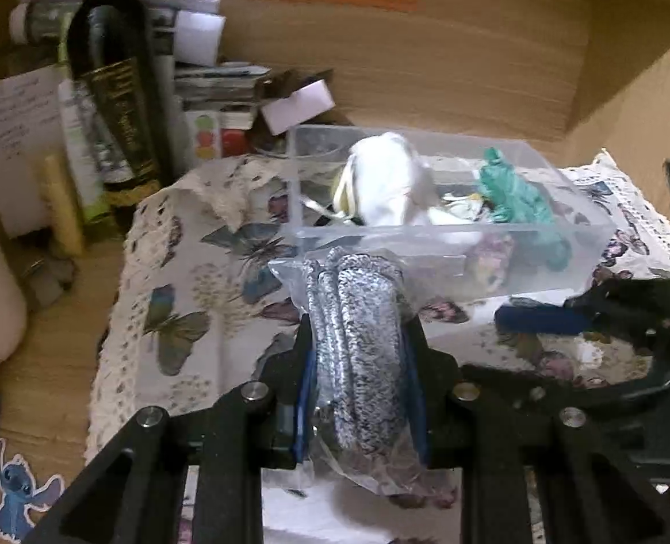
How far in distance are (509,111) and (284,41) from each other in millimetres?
334

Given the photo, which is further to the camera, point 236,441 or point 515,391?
point 515,391

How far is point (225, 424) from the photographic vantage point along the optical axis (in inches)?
2.67

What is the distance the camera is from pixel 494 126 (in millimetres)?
448

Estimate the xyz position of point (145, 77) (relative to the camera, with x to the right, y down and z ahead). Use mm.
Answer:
(-140, -135, 200)

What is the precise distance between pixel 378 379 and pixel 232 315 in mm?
152

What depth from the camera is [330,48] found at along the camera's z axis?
0.346 meters

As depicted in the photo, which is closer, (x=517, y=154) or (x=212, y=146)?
(x=212, y=146)

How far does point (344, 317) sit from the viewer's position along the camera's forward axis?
0.303ft

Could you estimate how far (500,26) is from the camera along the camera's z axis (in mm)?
344

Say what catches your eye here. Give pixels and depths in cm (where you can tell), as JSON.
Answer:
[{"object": "dark wine bottle", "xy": [111, 53], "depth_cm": 16.5}, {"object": "white cloth", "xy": [390, 186], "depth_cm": 20.7}, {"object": "clear plastic box", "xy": [579, 232]}]

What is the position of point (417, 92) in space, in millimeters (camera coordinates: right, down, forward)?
(103, -228, 399)

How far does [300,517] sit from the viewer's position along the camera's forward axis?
127mm

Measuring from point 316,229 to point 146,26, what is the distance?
198mm

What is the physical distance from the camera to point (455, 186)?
0.370 m

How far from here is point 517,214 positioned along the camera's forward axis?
0.797 feet

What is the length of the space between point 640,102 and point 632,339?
0.413m

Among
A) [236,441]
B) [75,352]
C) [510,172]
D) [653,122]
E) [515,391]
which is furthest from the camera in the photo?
[653,122]
